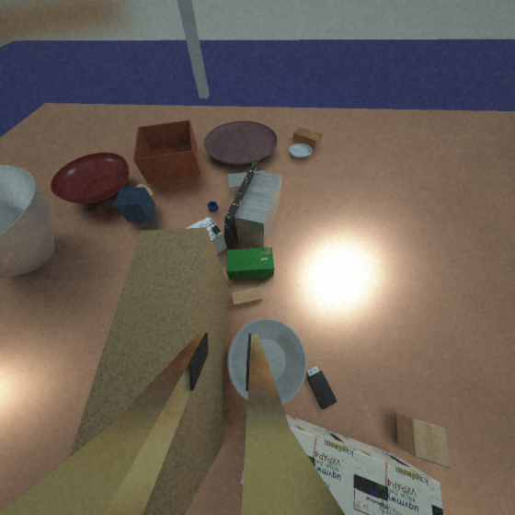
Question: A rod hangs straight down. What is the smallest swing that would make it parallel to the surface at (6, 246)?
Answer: 23 deg

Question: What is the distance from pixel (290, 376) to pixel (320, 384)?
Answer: 3.9 cm

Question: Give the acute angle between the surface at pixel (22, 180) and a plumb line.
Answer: 25 deg

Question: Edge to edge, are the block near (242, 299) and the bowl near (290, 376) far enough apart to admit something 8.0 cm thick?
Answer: no

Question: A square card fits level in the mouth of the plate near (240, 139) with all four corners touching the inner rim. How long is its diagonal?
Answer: 17.8 cm

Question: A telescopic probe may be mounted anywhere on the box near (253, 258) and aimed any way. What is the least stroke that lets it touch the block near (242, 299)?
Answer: 2.0 cm

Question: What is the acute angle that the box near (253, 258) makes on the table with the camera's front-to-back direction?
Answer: 89 deg

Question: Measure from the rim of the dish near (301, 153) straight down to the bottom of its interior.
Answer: 0.6 cm

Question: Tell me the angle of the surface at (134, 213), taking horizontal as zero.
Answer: 90 deg

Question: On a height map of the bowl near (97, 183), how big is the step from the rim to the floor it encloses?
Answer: 3.3 cm

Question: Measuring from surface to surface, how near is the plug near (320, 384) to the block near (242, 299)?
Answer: 10.7 cm

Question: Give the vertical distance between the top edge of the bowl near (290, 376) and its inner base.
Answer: 2.4 cm

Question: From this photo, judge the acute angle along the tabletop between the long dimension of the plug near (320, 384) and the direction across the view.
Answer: 67 deg

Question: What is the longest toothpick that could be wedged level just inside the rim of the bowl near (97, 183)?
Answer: 14.2 cm

